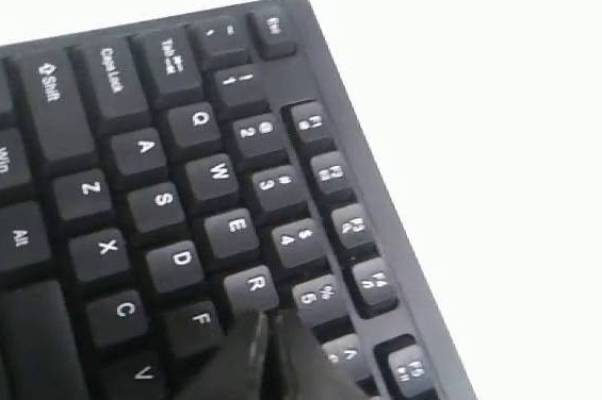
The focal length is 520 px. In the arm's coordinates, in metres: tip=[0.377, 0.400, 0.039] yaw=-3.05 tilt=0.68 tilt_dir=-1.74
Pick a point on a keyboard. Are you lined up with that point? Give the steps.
Keyboard: at (133, 199)
Spot straight below the gripper: (244, 378)
Error right in the picture ≈ -0.034 m
Error up in the picture ≈ 0.050 m
Picture right, in the arm's axes = (cos(yaw), sin(yaw)) = (cos(-3.05), sin(-3.05)) = (-0.996, -0.091)
Picture up, in the arm's axes = (-sin(yaw), cos(yaw)) = (0.091, -0.996)
Move = error right · picture right + error up · picture up = -0.034 · (-0.996, -0.091) + 0.050 · (0.091, -0.996) = (0.038, -0.047) m
Goal = tip + move = (0.377, 0.400) + (0.038, -0.047) = (0.415, 0.353) m
Distance to move = √(0.038² + (-0.047)²) = 0.060 m
Lined up (within 0.02 m)? 0.060 ≥ 0.02, so no
